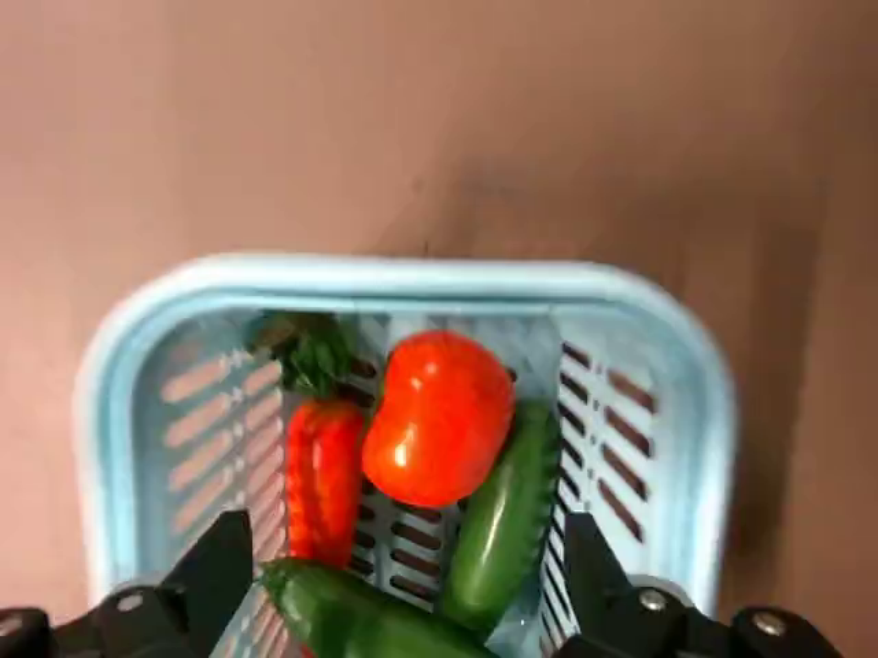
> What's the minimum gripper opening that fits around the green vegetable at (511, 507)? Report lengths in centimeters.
4 cm
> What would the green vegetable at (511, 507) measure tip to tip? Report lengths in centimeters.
13 cm
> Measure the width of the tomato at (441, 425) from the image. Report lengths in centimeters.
6 cm
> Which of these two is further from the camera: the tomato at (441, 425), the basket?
the tomato
